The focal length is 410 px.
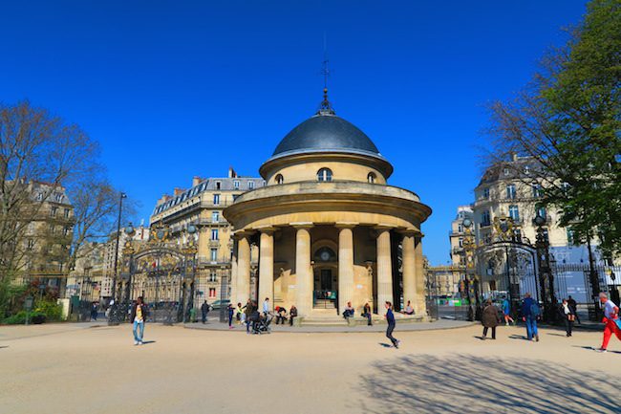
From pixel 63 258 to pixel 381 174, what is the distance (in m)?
26.7

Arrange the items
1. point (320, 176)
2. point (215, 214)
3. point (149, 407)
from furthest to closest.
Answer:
point (215, 214), point (320, 176), point (149, 407)

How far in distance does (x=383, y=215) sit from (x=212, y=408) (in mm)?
18031

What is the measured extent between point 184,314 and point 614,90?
2535cm

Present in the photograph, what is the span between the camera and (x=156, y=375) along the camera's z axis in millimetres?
9031

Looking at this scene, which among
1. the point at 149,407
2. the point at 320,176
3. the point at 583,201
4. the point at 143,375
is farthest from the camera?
the point at 320,176

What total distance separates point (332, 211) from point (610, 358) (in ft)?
45.8

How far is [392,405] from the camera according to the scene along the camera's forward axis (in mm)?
6430

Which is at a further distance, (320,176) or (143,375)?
(320,176)

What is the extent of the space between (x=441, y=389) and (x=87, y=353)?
10754 millimetres

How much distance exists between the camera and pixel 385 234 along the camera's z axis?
75.9 feet

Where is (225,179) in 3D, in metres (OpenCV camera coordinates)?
(-13.34, -4.37, 64.94)

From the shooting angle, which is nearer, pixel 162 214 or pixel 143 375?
pixel 143 375

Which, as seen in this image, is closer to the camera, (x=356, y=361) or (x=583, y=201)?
(x=356, y=361)

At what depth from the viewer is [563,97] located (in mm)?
18297

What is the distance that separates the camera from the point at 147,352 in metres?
12.8

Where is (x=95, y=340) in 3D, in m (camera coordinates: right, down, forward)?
(-8.68, 5.39, 16.58)

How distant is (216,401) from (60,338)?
1445 cm

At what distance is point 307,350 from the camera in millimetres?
12695

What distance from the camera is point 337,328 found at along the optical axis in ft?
64.4

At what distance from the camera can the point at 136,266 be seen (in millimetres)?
28734

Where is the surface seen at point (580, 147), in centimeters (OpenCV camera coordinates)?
(1202, -264, 1833)

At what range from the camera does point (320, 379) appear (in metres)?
8.42
